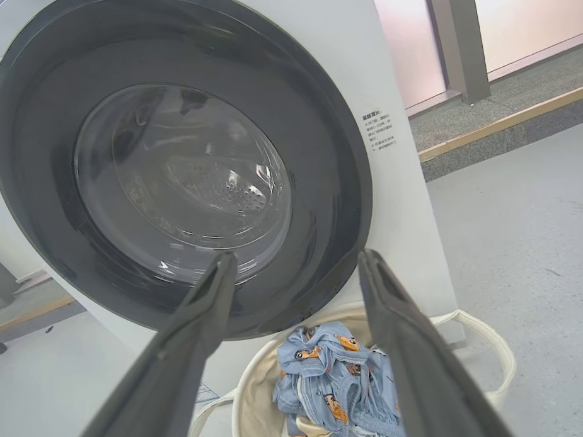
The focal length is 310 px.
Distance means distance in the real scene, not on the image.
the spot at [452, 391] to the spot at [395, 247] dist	41 centimeters.
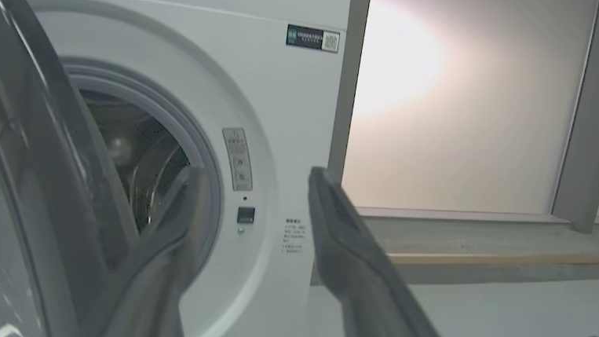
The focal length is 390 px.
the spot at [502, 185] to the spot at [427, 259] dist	71 centimeters.
